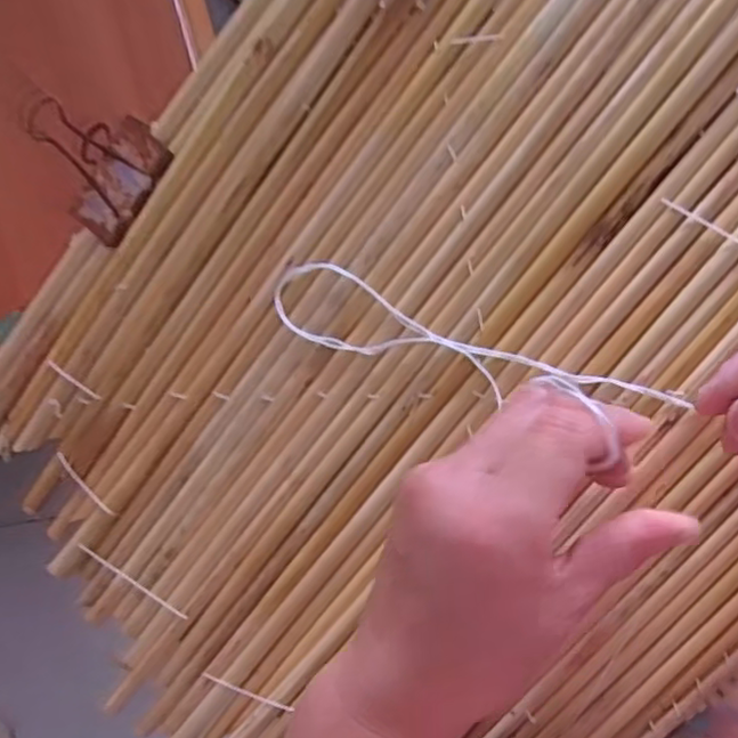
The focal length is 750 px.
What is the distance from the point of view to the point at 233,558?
1.163 feet

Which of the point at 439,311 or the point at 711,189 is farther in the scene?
the point at 439,311

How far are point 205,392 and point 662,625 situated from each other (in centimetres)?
22.3

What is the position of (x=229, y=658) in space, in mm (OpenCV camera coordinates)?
(-63, 138, 357)

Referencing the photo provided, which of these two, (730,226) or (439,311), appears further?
(439,311)

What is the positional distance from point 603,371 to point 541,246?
5.6 cm

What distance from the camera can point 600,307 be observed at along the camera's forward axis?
0.987 feet

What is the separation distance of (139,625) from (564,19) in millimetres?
319

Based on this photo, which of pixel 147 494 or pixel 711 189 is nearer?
pixel 711 189

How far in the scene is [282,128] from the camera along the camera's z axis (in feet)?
1.149

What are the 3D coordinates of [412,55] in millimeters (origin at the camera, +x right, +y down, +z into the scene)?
(24, -120, 336)

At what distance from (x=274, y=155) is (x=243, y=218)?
0.028 meters

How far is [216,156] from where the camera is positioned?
1.178 ft

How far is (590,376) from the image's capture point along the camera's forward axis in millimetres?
298

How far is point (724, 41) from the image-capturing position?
287 millimetres

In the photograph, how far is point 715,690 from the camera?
273 mm

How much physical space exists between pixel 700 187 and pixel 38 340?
294 mm

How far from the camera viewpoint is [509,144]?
0.319m

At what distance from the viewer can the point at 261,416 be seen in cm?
35.1

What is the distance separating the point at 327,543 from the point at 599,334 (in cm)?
15.1

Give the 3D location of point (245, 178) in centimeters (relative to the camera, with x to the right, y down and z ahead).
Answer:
(-4.3, -7.3, 35.5)
